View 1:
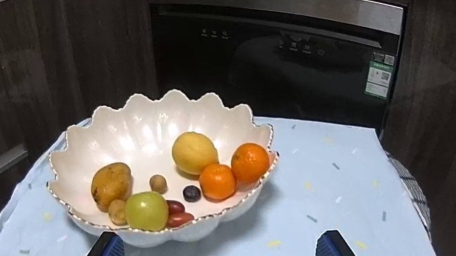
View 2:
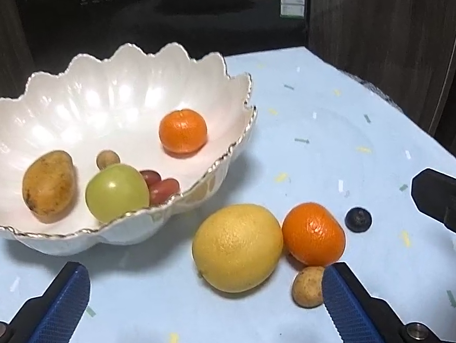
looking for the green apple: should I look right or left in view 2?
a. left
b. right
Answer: a.
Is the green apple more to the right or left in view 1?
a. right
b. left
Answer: b.
